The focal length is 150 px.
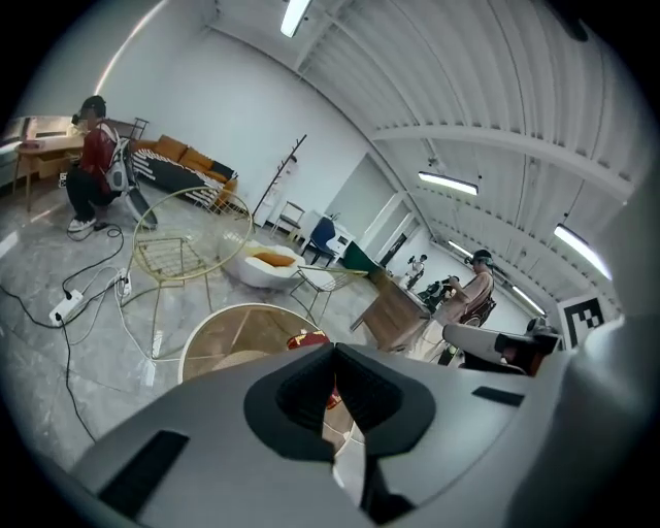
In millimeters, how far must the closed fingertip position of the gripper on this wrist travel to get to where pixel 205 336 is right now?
519

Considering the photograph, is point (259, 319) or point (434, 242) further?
point (434, 242)

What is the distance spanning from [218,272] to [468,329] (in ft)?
4.908

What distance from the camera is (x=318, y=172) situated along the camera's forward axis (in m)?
2.691

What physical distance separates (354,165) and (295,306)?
2.947m

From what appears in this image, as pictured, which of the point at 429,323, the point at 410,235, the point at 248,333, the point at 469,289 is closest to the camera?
the point at 248,333

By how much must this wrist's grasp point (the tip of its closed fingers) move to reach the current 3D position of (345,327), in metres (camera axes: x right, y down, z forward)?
(0.134, 0.638, 1.541)

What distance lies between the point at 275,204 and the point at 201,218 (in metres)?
1.400

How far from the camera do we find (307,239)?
322.6 centimetres

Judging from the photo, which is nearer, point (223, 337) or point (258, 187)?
point (223, 337)

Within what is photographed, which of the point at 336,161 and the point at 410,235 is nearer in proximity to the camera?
the point at 336,161

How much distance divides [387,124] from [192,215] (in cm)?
328.3

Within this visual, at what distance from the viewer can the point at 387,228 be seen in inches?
166.28

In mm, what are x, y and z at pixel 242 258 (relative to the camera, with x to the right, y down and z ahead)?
(-672, -51, 1062)

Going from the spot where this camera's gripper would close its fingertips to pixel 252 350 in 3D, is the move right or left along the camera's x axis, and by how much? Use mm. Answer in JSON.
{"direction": "left", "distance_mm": 396}

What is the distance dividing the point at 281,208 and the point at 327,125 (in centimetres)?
179.5

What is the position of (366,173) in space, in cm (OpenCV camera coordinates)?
(73.8, -202.8, 311.1)

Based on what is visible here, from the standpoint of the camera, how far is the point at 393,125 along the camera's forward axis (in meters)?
1.992

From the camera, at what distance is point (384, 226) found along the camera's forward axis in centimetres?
413.5

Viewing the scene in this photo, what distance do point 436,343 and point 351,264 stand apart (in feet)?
8.531

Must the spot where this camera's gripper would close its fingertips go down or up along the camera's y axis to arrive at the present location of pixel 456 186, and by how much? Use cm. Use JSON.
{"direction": "up", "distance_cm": 127.1}

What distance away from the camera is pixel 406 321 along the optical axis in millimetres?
1286

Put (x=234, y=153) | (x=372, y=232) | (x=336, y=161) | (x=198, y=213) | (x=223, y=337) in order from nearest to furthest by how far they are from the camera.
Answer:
(x=223, y=337)
(x=198, y=213)
(x=234, y=153)
(x=336, y=161)
(x=372, y=232)

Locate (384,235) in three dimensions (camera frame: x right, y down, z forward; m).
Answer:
(1.469, -0.855, 4.322)

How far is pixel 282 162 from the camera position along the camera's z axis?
2307 mm

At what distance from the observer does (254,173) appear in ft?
7.505

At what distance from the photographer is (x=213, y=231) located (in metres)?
1.552
